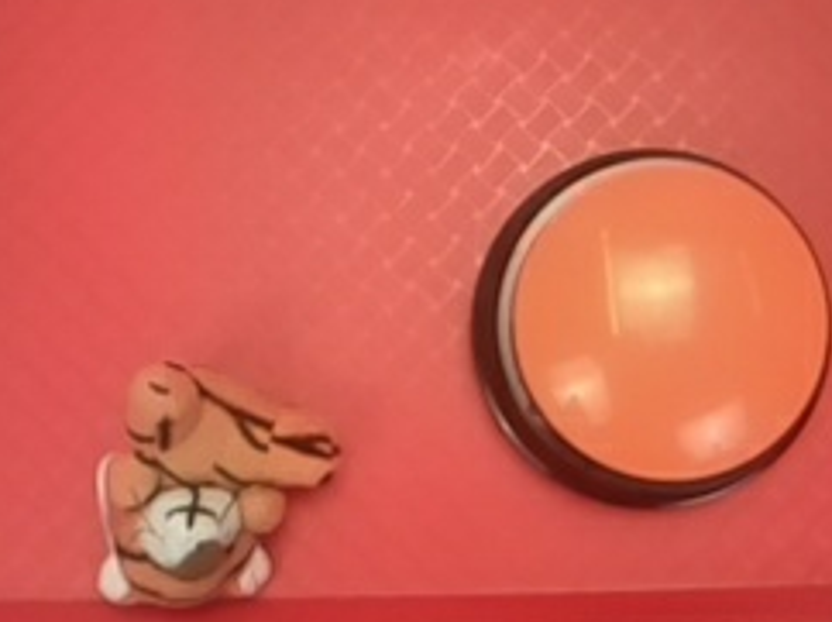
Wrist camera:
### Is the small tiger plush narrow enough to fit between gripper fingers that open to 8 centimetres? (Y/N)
Y

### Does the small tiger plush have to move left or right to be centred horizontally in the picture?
right

